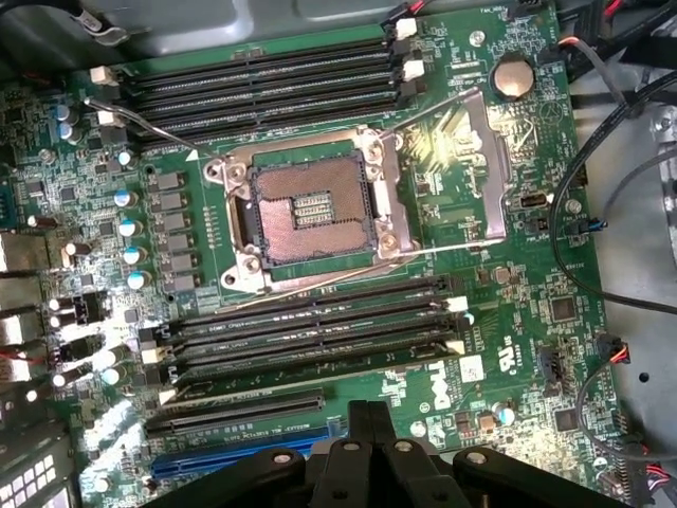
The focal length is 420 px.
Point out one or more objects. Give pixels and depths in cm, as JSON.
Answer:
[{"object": "CPU socket", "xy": [313, 206], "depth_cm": 21.4}]

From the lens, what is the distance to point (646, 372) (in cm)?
23.1

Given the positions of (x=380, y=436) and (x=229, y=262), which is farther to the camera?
(x=229, y=262)

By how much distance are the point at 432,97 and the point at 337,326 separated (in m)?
0.13

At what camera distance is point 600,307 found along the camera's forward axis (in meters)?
0.22

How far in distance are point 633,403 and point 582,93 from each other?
0.577 ft

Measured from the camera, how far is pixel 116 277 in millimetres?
213

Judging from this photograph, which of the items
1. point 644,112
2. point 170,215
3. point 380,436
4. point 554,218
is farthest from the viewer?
point 644,112

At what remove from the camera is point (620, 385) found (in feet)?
0.76

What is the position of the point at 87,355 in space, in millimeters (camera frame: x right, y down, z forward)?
(-128, 49, 211)

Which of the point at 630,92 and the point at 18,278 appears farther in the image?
the point at 630,92

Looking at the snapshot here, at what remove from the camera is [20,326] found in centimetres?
19.8

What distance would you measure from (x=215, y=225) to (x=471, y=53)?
16.1cm

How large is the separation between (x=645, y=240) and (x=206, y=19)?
0.26 m

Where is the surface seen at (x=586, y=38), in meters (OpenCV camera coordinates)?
(0.117, -0.103, 0.193)

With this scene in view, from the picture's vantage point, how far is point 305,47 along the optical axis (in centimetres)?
21.3

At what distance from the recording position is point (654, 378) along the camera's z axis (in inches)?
9.09

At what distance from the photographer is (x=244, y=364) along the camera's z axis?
0.21 meters
